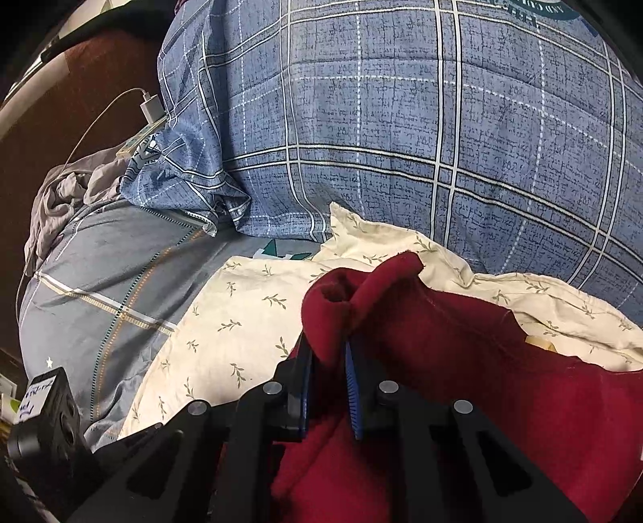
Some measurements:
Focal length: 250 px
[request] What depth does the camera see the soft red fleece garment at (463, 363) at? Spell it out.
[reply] Five inches.
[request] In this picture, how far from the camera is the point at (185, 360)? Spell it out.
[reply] Seven inches.
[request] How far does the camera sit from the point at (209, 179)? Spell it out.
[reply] Eleven inches.
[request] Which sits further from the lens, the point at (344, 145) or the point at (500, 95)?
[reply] The point at (344, 145).
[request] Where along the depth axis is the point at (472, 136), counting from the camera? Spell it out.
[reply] Six inches.
